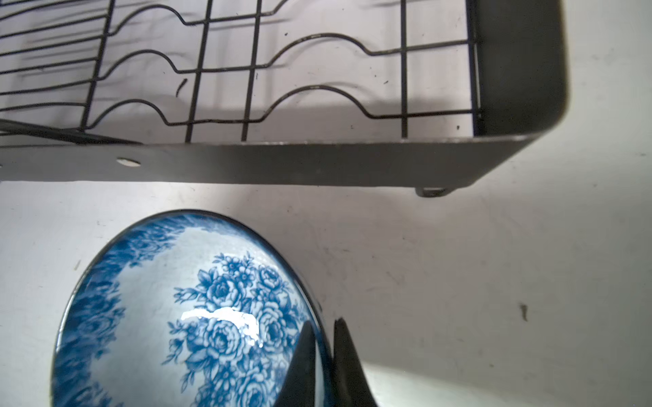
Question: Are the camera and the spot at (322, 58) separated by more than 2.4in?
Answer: Yes

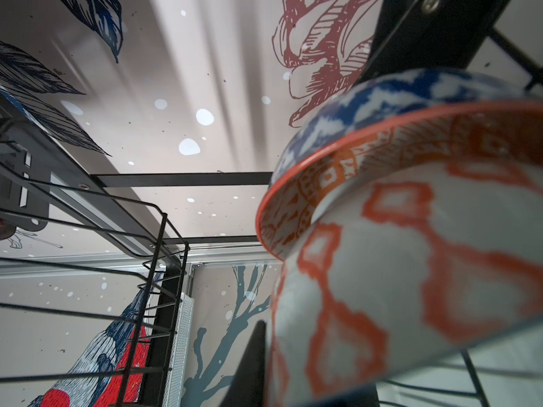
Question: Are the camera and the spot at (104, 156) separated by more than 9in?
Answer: Yes

